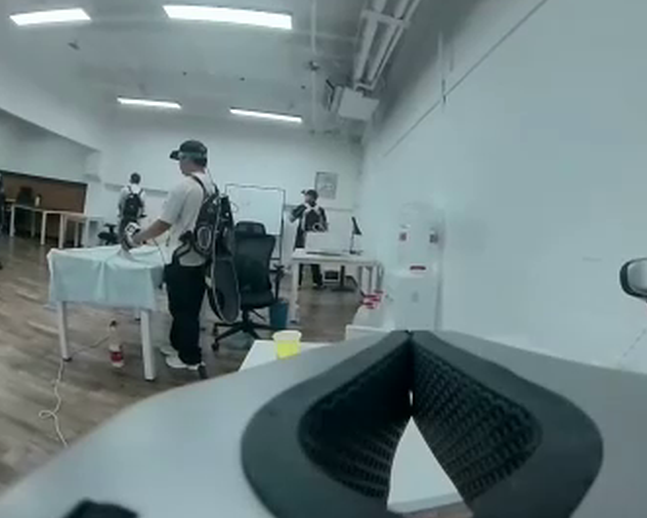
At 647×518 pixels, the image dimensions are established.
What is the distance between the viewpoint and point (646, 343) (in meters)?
0.484

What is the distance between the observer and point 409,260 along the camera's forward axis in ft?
6.076

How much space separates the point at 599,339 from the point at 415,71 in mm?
2827

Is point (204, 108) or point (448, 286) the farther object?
point (204, 108)

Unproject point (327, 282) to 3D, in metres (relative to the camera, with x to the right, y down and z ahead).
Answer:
(0.065, 0.428, 5.512)

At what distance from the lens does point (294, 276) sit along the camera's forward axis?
133.86 inches

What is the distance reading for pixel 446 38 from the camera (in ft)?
5.642

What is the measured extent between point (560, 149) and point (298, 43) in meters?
3.569

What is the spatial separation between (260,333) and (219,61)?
12.655ft

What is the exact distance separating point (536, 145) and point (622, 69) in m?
0.456

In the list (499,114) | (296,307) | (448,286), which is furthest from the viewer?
(296,307)

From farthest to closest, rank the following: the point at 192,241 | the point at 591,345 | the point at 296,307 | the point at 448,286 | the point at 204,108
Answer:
1. the point at 204,108
2. the point at 296,307
3. the point at 192,241
4. the point at 448,286
5. the point at 591,345

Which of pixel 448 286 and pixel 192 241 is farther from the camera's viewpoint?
pixel 192 241

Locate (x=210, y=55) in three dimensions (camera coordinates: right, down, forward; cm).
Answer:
(-185.1, -286.0, 376.1)

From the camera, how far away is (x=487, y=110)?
1241 millimetres

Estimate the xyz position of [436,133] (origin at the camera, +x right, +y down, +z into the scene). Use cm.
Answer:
(80.7, -90.7, 190.2)

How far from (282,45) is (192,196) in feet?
9.095

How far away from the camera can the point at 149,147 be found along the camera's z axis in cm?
554.0

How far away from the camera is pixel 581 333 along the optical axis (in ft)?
2.351

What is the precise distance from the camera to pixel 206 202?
2082mm

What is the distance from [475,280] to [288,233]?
4.705 m

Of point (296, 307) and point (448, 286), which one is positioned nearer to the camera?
point (448, 286)

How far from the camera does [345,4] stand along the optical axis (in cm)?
246.3
